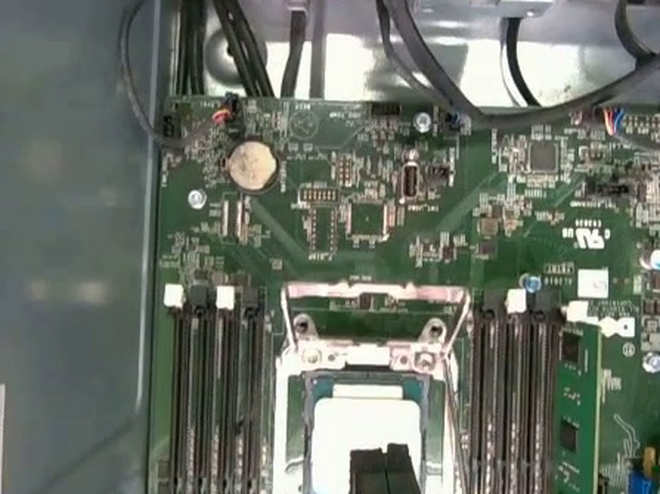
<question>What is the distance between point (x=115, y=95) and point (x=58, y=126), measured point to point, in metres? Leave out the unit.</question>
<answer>0.04</answer>
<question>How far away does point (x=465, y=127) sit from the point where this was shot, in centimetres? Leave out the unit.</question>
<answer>25</answer>
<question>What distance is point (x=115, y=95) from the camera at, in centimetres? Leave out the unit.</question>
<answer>21</answer>
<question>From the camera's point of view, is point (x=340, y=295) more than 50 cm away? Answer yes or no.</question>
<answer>No.</answer>
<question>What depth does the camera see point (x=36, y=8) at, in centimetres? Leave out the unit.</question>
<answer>15</answer>
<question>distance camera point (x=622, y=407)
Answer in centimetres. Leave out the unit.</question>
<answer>24</answer>
